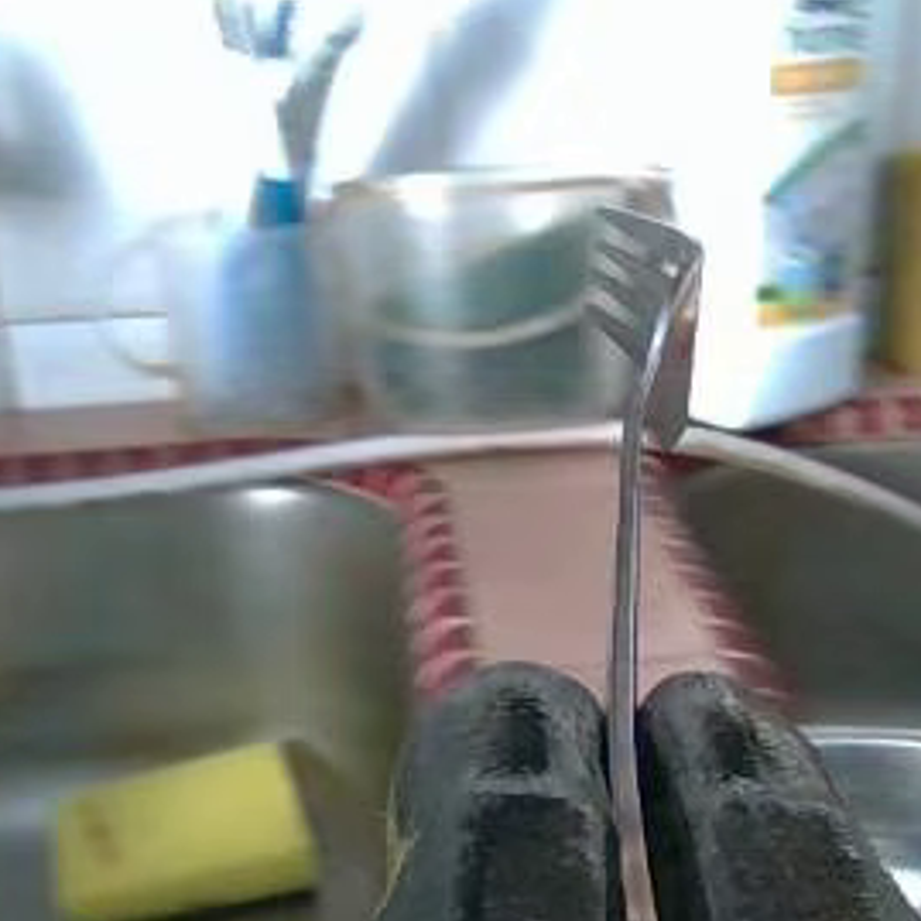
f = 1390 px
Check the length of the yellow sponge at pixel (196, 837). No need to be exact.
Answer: 9 cm
